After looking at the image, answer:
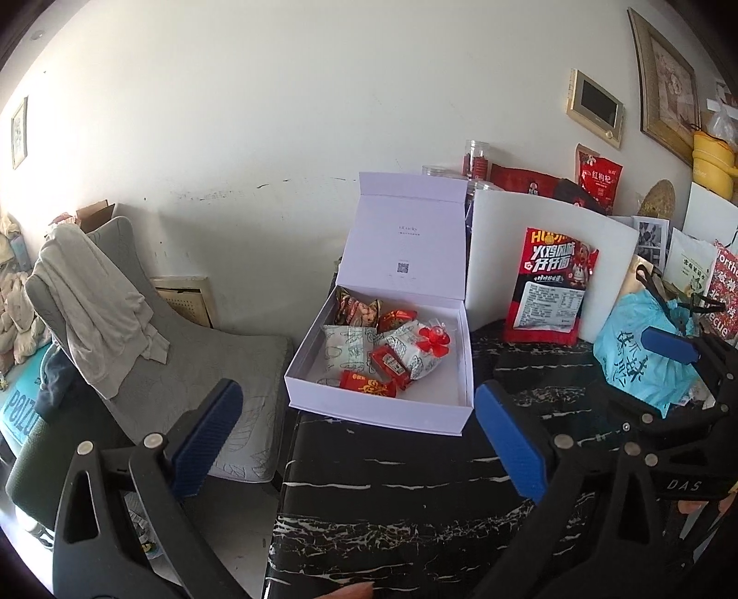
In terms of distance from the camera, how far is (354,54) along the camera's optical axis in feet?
1.570

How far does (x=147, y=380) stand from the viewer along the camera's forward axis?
0.580 m

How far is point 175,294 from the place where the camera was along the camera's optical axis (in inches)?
33.14

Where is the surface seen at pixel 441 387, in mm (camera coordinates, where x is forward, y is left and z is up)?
(369, -113, -129)

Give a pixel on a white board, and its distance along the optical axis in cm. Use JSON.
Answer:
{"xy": [498, 249], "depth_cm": 39.9}

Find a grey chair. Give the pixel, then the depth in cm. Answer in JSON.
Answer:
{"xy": [185, 360], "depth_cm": 72.0}

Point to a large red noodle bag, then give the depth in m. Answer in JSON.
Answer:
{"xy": [549, 290], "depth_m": 0.397}

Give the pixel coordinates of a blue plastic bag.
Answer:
[637,364]

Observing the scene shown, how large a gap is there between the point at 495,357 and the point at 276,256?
0.615 m

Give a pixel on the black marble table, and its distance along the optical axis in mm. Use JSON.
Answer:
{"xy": [392, 507], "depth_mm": 233}

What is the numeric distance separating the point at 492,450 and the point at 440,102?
688mm

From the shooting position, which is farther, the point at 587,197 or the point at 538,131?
the point at 538,131

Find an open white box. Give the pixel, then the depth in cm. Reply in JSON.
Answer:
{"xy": [378, 415], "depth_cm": 31.3}

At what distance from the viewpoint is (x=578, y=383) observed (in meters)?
0.351

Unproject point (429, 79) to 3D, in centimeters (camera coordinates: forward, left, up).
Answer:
(50.1, -16.0, 50.2)

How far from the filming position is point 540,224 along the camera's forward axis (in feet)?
1.237

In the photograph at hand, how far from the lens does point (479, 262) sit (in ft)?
1.334

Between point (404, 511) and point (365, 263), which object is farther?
point (365, 263)

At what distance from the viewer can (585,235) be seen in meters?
0.366

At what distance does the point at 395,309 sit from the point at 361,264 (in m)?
0.100

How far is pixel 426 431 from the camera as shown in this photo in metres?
0.312

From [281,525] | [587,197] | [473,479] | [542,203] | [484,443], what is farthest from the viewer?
[587,197]

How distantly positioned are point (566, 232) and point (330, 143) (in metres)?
0.542
